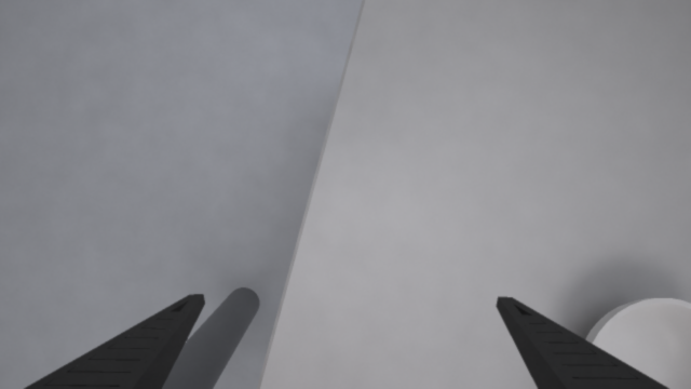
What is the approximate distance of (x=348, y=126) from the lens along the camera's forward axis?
0.649 ft

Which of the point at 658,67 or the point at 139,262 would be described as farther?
the point at 139,262

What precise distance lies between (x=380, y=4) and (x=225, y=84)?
80.1cm

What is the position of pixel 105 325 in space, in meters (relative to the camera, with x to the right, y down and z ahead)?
(-0.655, 0.358, 0.892)

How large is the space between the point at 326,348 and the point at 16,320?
1.134m

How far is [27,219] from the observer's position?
0.876m

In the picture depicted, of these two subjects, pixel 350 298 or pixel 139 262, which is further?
pixel 139 262

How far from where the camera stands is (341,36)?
90.6 cm

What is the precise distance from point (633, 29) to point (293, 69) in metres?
0.805

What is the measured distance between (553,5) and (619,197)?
0.415 feet

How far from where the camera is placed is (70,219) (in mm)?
881

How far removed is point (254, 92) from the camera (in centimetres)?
89.7

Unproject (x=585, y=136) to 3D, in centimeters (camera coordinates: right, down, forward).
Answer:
(15.1, -3.6, 20.5)

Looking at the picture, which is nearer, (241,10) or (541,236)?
(541,236)

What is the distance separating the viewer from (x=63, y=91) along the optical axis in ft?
2.863

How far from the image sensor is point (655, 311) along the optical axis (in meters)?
0.200

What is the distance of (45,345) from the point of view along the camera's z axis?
88.5 cm
